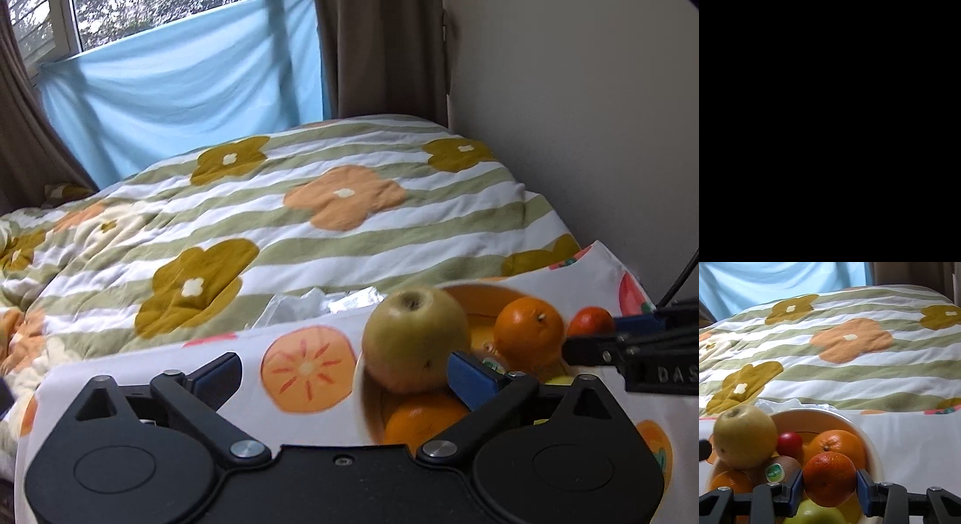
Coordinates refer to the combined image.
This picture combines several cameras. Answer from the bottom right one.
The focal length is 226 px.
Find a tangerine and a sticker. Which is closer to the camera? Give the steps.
Tangerine: pixel (829, 480), depth ≈ 12.5 cm
Sticker: pixel (776, 469), depth ≈ 21.7 cm
Compare the depths: 12.5 < 21.7
Closer: tangerine
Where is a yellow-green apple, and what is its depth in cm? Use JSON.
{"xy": [746, 437], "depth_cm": 21.1}
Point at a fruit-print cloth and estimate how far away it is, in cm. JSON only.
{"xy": [930, 452], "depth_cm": 23.7}
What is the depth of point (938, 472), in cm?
22.0
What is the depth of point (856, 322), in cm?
80.6
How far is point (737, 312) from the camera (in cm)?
145.1
